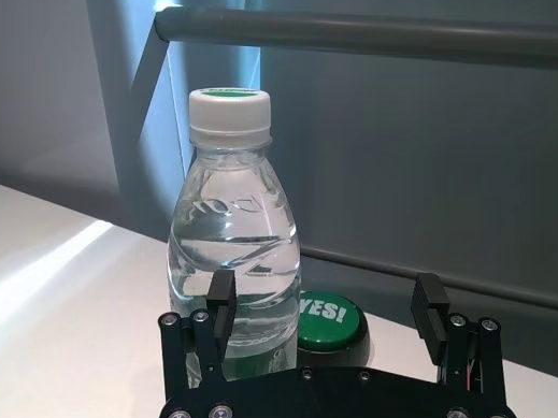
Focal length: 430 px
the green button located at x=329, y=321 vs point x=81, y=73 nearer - the green button located at x=329, y=321
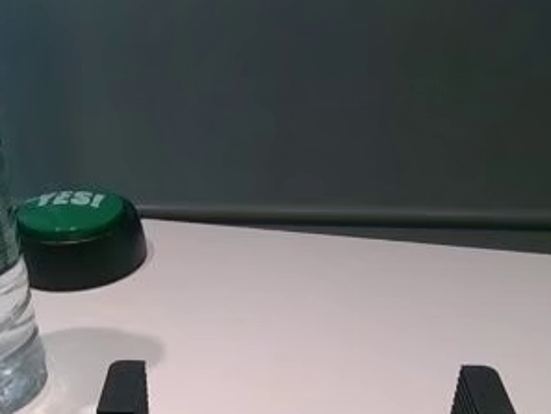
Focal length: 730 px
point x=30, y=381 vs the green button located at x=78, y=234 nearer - point x=30, y=381
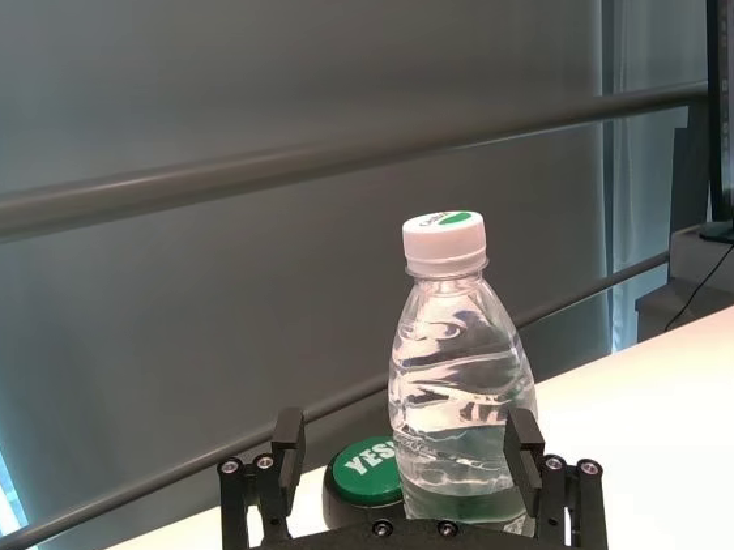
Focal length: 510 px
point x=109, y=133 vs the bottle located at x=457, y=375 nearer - the bottle located at x=457, y=375
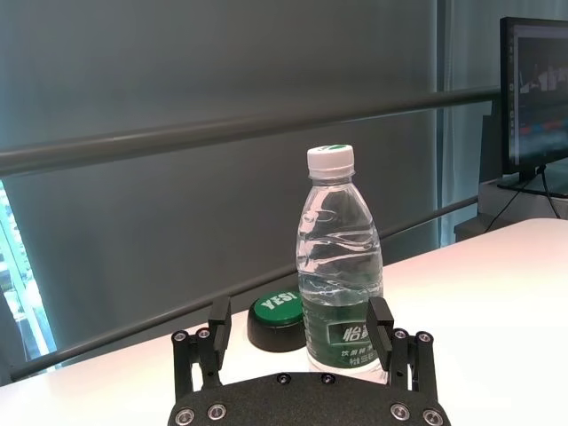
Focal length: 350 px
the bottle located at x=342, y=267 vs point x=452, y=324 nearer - the bottle located at x=342, y=267
